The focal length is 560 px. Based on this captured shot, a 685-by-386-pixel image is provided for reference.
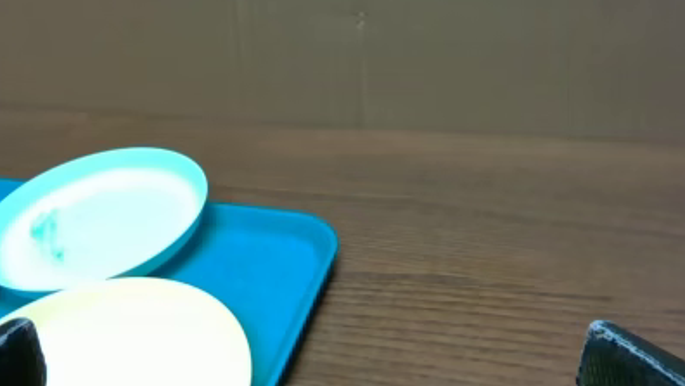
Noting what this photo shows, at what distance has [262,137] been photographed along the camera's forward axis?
0.641m

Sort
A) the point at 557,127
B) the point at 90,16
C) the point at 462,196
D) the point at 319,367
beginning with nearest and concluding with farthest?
the point at 319,367 → the point at 462,196 → the point at 557,127 → the point at 90,16

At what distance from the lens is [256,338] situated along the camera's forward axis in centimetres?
36.0

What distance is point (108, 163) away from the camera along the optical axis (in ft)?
1.711

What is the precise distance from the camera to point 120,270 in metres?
0.414

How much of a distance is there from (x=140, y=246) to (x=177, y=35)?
0.334m

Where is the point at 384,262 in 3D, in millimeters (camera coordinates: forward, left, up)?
(427, -31, -51)

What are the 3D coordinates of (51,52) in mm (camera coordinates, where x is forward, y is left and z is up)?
(737, 403, 193)

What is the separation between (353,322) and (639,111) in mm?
383

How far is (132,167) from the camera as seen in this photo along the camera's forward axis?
524 mm

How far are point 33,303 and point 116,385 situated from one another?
84 mm

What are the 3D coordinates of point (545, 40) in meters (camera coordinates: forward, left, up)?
(0.559, -0.201, 0.152)

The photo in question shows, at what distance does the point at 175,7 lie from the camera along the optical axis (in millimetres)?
654

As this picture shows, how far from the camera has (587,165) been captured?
54.1 cm

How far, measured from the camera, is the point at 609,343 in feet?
0.298

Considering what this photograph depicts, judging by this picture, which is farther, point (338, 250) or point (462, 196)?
point (462, 196)

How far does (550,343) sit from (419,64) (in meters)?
0.345

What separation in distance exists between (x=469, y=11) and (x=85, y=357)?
0.462 metres

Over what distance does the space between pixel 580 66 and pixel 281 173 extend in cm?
31.6

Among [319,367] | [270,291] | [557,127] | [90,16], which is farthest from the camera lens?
[90,16]

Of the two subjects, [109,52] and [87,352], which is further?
[109,52]

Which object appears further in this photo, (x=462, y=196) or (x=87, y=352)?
(x=462, y=196)

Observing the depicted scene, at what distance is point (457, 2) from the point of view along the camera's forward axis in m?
0.565
